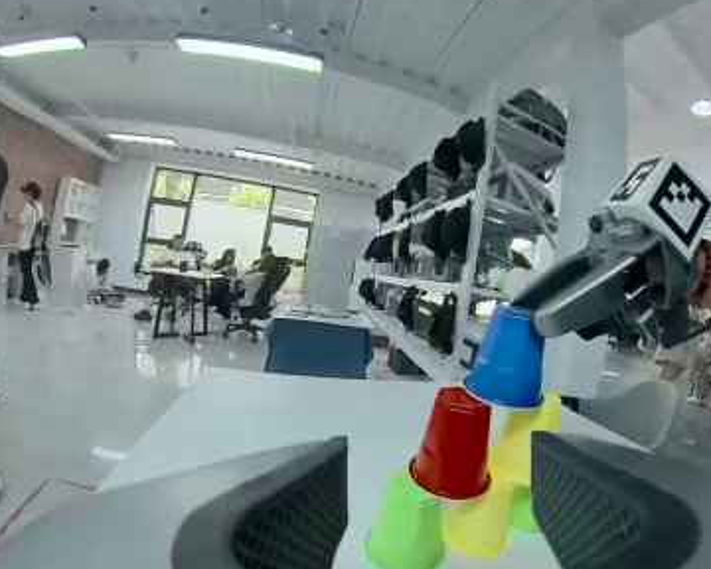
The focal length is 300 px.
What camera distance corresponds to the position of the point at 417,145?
387.3 cm

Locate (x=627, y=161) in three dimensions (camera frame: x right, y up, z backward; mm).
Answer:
(1291, 643, -1015)

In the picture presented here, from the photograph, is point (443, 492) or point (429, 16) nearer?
point (443, 492)

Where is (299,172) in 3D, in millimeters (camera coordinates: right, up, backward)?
(-997, 1877, -5029)

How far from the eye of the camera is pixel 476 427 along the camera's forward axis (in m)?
0.200

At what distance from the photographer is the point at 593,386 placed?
3.441 ft

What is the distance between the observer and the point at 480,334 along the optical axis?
1298 millimetres

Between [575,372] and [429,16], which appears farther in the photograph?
[429,16]

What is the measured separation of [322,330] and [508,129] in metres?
1.623

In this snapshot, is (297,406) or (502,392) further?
(297,406)

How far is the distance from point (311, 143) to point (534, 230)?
3.627 meters

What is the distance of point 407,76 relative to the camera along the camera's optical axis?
2.416 metres

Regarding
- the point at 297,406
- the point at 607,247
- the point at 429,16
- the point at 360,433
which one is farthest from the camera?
the point at 429,16

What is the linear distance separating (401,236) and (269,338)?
1.096m

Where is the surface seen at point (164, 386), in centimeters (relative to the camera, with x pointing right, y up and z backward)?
(-150.3, -75.7, -217.8)

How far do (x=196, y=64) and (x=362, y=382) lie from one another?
3.720 m

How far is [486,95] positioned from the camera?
7.318 feet

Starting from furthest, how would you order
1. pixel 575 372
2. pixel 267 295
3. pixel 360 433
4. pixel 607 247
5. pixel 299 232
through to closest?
1. pixel 299 232
2. pixel 267 295
3. pixel 575 372
4. pixel 360 433
5. pixel 607 247

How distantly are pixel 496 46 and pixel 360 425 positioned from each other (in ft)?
8.644

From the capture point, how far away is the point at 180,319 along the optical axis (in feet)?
13.507

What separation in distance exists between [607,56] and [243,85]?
11.524ft

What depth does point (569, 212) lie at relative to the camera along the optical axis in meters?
1.129

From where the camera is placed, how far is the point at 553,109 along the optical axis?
1196 mm
